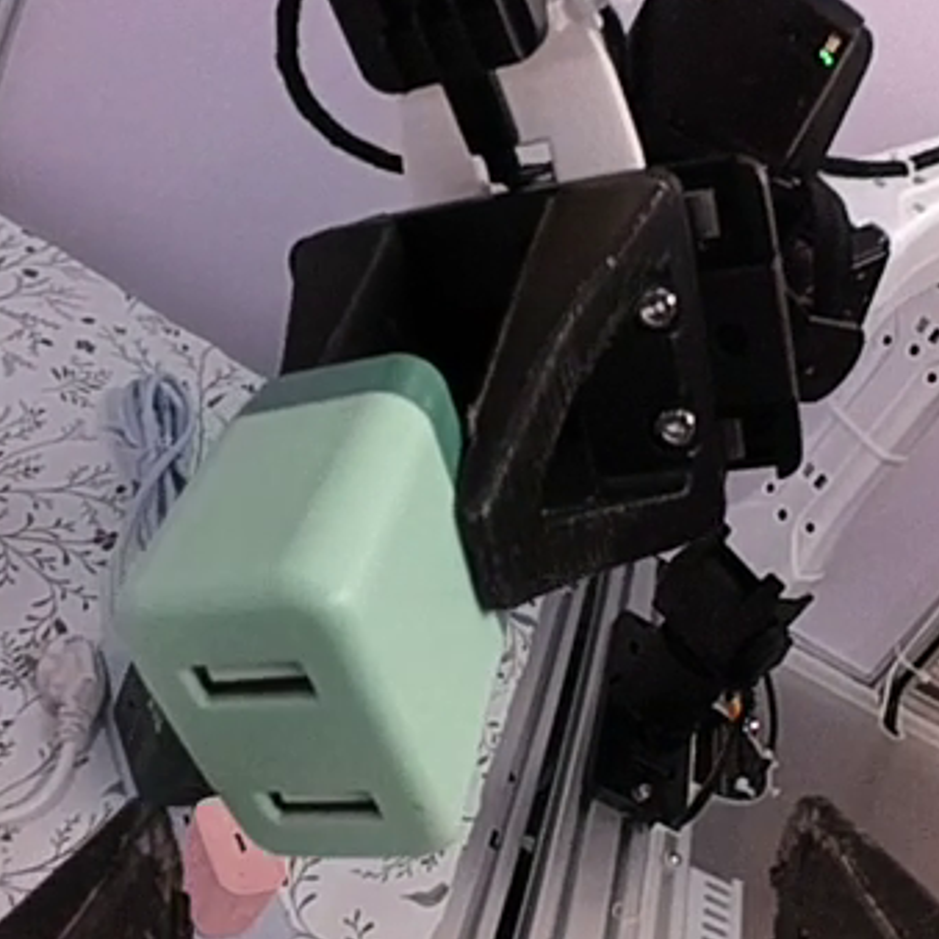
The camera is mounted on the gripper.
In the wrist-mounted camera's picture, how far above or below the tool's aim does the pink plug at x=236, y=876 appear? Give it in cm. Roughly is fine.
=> Down: 20 cm.
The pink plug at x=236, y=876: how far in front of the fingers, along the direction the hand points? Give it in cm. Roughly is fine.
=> ~13 cm.
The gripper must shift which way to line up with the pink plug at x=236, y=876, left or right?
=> Left.
